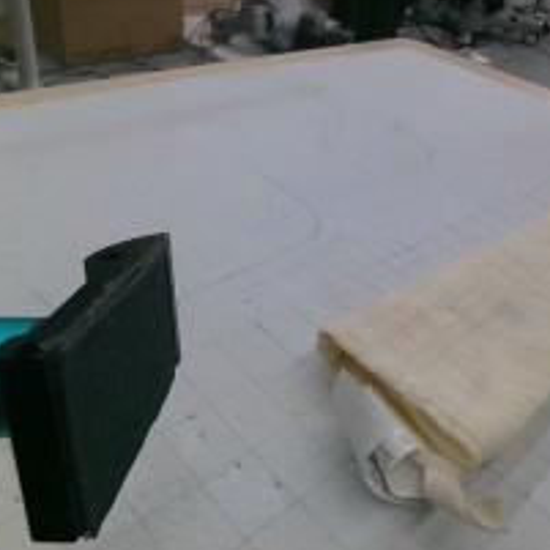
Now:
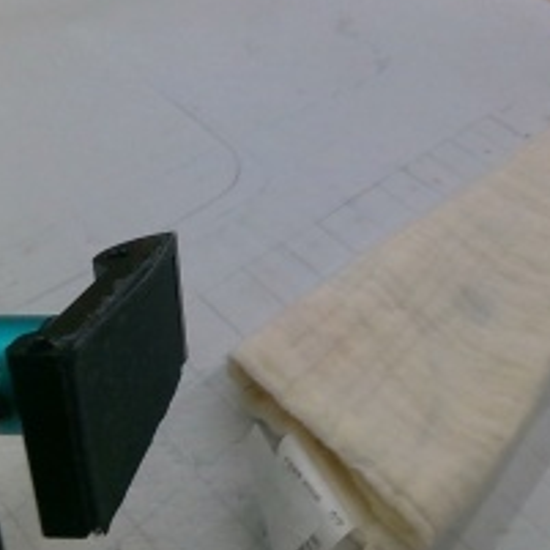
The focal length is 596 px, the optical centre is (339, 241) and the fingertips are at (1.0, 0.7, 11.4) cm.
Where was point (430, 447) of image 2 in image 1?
[477, 404]
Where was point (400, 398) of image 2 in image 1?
[452, 371]
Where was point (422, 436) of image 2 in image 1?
[470, 397]
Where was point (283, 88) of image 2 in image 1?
[352, 171]
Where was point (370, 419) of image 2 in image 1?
[429, 379]
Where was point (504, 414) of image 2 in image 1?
[538, 384]
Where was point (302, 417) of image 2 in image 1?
[376, 370]
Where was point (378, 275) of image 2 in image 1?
[433, 287]
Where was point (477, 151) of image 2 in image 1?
[513, 217]
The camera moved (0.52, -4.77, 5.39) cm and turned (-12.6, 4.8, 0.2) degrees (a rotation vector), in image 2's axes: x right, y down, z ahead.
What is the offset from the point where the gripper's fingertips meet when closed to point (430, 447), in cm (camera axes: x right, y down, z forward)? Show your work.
Same point in image 1: (477, 404)
Lens distortion: small
Corrected for the turn = (477, 404) rotated by (12.6, -4.8, -0.2) degrees = (422, 267)
Shift in y = 267 - 447 = -180 px
Pixels from centre = 267 - 241 = 26 px
Depth = (focal length * move down - pixels from centre * move ahead) / shift = (596 * (-4.77) - 26 * 5.39) / (-180) = (-2842.92 - 140.14) / (-180) = -2983.06 / (-180) = 16.6 cm
Right of the camera = (x - centre x) * depth / focal length = (430 - 339) * 16.6 / 596 = 2.5 cm
Down from the camera = (y - centre y) * depth / focal length = (447 - 241) * 16.6 / 596 = 5.7 cm
Offset = (right, down, depth) - fingertips = (2.5, 5.7, 16.6) - (1.0, 0.7, 11.4) = (1.5, 5.0, 5.2) cm
Between the fingers? no
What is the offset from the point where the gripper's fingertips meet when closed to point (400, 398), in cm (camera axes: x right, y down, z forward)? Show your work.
Same point in image 1: (452, 371)
Lens distortion: small
Corrected for the turn = (452, 371) rotated by (12.6, -4.8, -0.2) degrees = (399, 237)
Shift in y = 237 - 398 = -161 px
Pixels from centre = 237 - 241 = -4 px
Depth = (focal length * move down - pixels from centre * move ahead) / shift = (596 * (-4.77) - (-4) * 5.39) / (-161) = (-2842.92 - (-21.56)) / (-161) = -2821.36 / (-161) = 17.5 cm
Right of the camera = (x - centre x) * depth / focal length = (400 - 339) * 17.5 / 596 = 1.8 cm
Down from the camera = (y - centre y) * depth / focal length = (398 - 241) * 17.5 / 596 = 4.6 cm
Offset = (right, down, depth) - fingertips = (1.8, 4.6, 17.5) - (1.0, 0.7, 11.4) = (0.8, 3.9, 6.1) cm
Between the fingers? no
